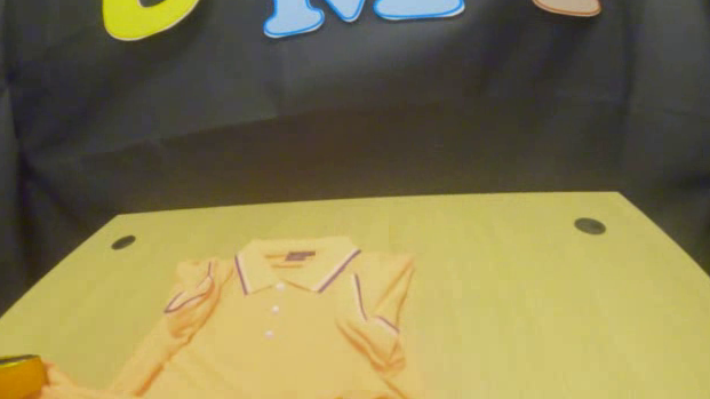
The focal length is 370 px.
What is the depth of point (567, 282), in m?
0.382
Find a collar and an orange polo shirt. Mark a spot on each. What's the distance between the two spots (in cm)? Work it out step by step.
Collar: pixel (313, 276), depth: about 44.3 cm
Orange polo shirt: pixel (273, 338), depth: about 36.1 cm
Difference in the image plane: about 7.5 cm
Depth difference = 44.3 - 36.1 = 8.2 cm
Straight-line distance = sqrt(difference in the image plane^2 + depth difference^2) = sqrt(7.5^2 + 8.2^2) = 11.1 cm
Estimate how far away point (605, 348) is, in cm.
28.8
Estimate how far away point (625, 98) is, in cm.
50.7
